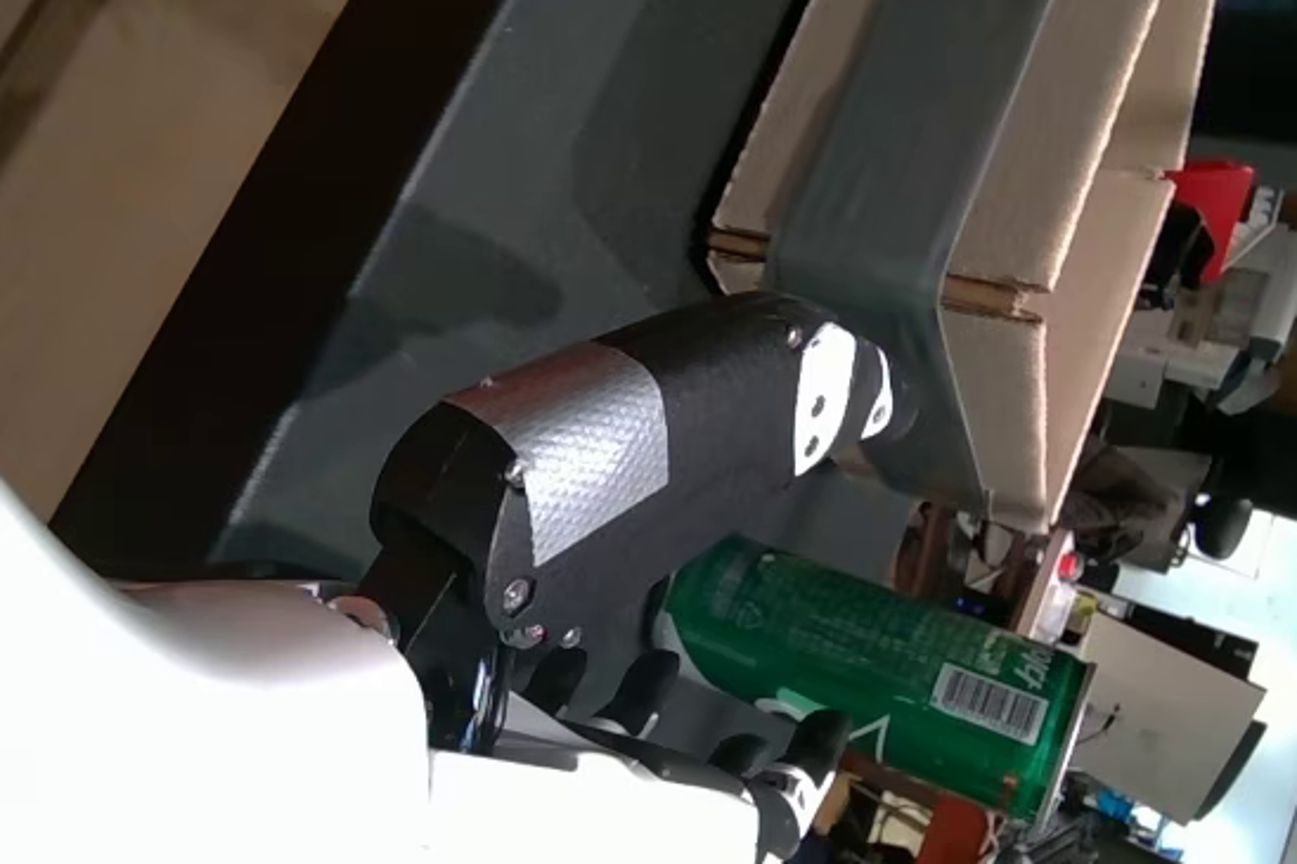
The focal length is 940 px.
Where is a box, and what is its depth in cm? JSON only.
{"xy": [999, 157], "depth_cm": 22.3}
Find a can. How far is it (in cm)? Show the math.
Position in the image: (881, 666)
Opposite edges: (666, 600), (1069, 745)
Size in pixels = √((1069 − 666)² + (745 − 600)²) = 428 px
Real size ≈ 12.2 cm
Depth = focal length × real size / size in pixels = 940 × 12.2 / 428 = 26.8 cm
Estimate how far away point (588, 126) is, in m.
0.202
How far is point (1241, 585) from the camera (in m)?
5.230
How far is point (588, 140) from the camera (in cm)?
20.3
